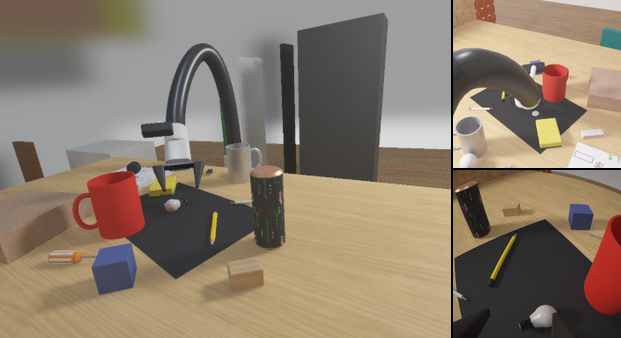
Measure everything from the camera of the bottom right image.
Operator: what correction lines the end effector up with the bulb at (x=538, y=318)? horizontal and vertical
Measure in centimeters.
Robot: 1.8 right / 1.7 down
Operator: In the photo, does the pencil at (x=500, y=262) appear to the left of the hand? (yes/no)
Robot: yes
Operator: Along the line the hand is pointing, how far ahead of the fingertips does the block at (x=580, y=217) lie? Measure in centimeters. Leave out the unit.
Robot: 16.9
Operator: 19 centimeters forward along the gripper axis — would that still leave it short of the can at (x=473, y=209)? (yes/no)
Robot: no
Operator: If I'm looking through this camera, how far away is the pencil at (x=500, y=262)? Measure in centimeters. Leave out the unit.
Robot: 20.9
